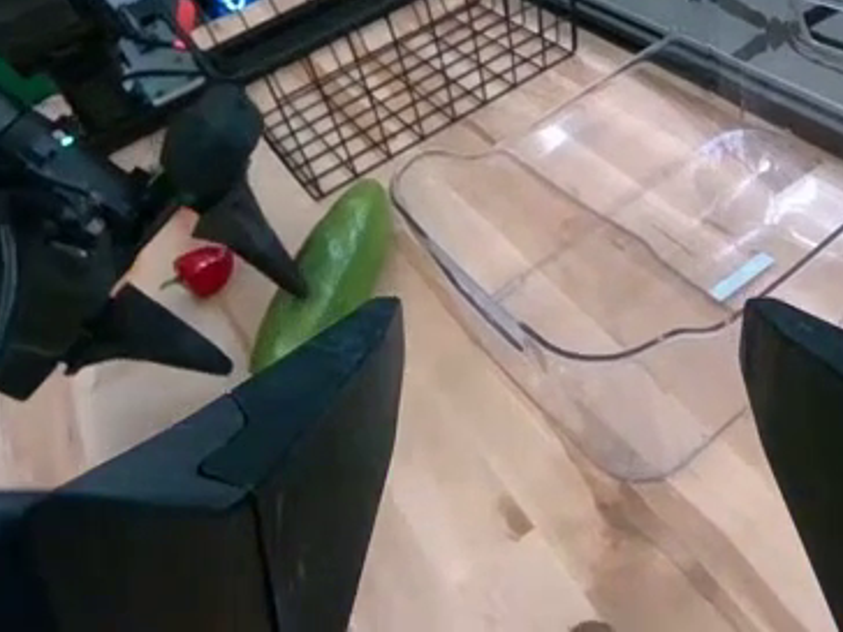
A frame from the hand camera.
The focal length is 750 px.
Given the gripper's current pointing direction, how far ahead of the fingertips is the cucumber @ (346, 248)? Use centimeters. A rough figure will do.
31 centimeters
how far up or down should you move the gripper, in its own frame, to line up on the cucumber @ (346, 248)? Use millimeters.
117 millimeters down
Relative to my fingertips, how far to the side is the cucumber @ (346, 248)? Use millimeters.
113 millimeters left
